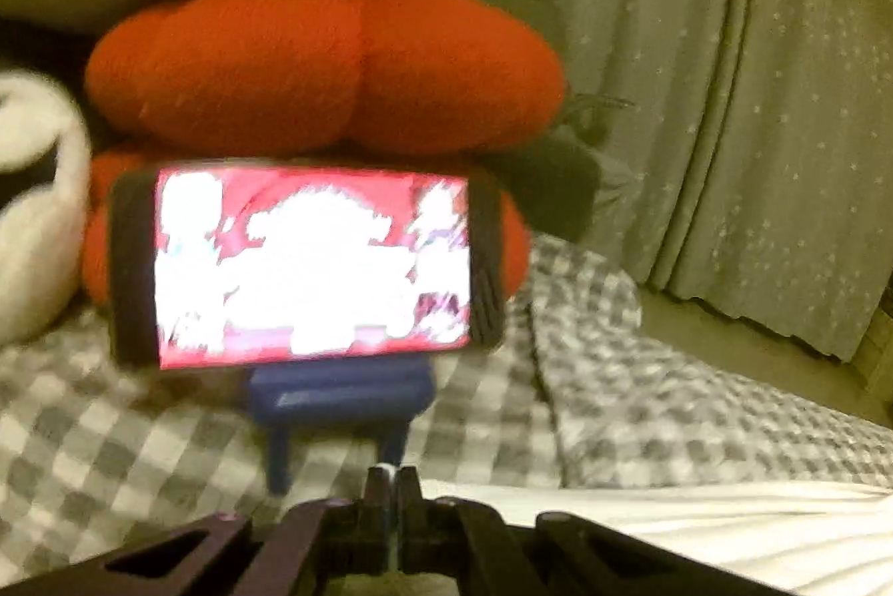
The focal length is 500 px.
> Splitting the image down the middle and listing items per half, on which half's list, right or left, does the white plush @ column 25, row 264 not appear?
Right
> Once the picture is given a quarter turn to the right, is the phone positioned higher or lower than the white plush?
Lower
> Which way should the phone slide to reach the farther side edge of the photo, left or right?
Right
